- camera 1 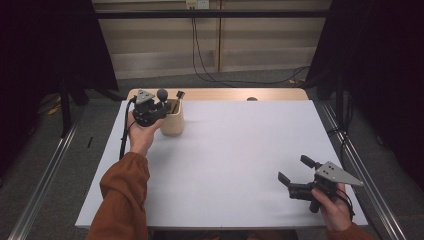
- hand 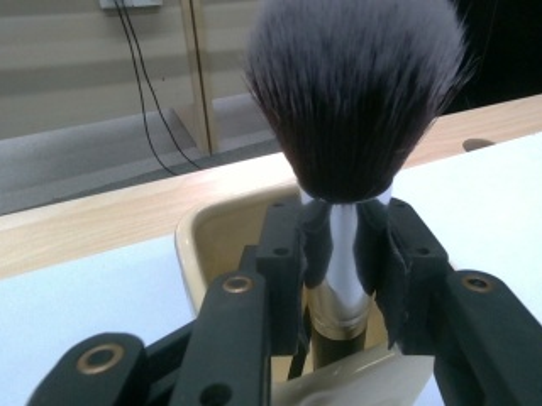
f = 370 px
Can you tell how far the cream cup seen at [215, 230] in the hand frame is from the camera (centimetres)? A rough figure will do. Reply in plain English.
The cream cup seen at [215, 230] in the hand frame sits about 15 centimeters away.
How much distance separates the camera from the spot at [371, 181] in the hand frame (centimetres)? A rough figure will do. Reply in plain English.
I'd estimate 8 centimeters.
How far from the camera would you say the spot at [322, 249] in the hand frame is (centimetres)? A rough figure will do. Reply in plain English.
I'd estimate 9 centimeters.
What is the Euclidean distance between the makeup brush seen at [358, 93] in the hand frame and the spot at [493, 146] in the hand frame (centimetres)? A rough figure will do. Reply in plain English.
~39 centimeters
